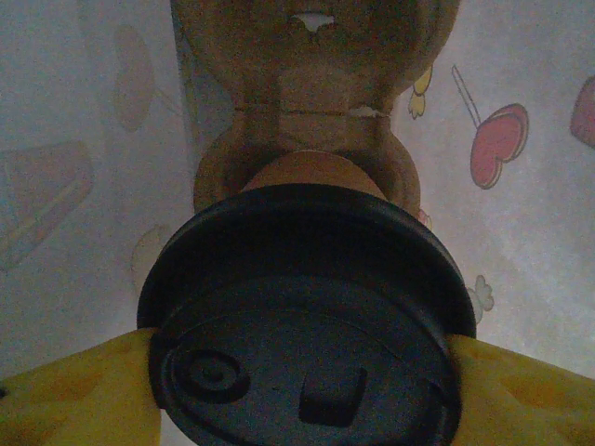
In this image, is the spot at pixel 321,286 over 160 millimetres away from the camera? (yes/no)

No

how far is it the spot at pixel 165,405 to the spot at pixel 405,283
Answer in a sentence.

My estimate is 61 millimetres.

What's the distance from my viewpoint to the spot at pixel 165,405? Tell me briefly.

About 83 millimetres from the camera.

